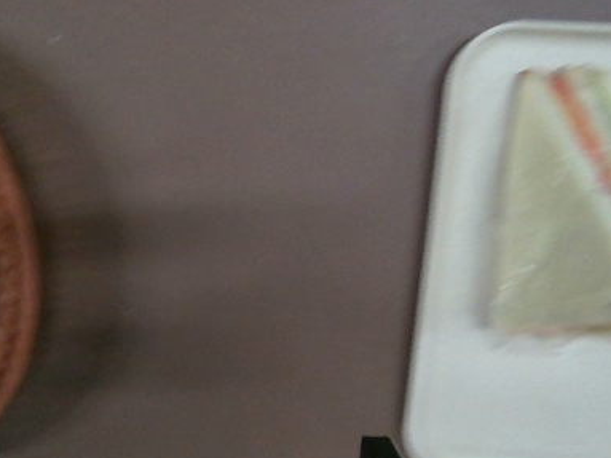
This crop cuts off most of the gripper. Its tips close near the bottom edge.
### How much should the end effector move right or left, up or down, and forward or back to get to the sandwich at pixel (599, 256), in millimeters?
The sandwich is 220 mm to the right, 17 mm up and 184 mm forward.

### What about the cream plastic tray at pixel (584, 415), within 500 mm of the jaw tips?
yes

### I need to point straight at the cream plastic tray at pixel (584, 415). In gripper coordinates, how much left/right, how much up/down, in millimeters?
To line the gripper up with the cream plastic tray at pixel (584, 415) in its own frame, it should move 223 mm to the right and 80 mm down.

